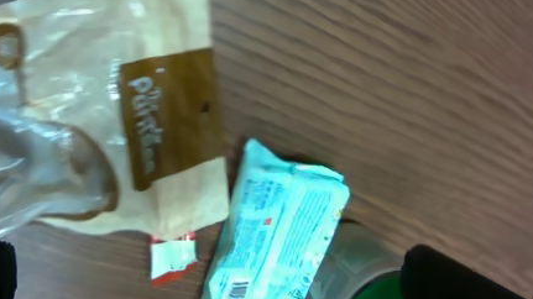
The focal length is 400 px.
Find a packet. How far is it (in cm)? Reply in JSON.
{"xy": [291, 197], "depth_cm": 24.9}
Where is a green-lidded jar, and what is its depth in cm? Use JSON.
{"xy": [356, 292], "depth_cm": 24.1}
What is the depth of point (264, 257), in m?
0.261
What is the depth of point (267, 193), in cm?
24.7
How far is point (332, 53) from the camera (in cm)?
25.4
